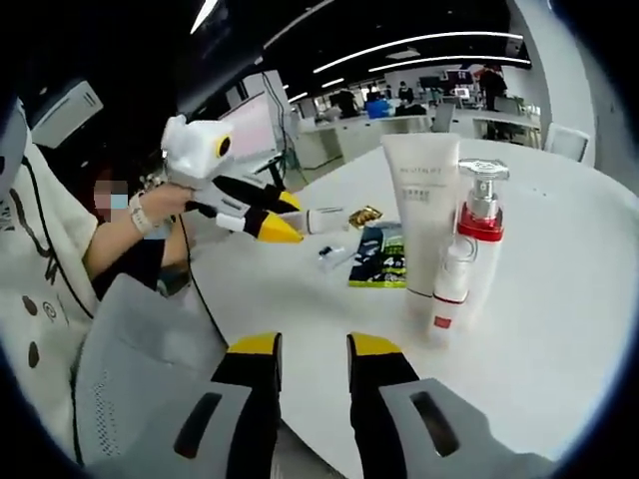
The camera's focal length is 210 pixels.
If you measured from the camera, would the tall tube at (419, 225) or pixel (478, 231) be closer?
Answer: Closer: pixel (478, 231)
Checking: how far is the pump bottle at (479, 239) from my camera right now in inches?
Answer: Around 4.6 in.
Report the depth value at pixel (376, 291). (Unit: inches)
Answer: Approximately 10.3 in.
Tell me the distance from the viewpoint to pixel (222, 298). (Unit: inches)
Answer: Estimated at 13.7 in.
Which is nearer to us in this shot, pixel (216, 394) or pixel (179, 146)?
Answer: Pixel (216, 394) is nearer.
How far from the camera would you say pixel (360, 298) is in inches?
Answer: The camera is 10.3 in from pixel (360, 298).
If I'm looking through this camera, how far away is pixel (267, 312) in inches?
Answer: Its depth is about 11.5 in.
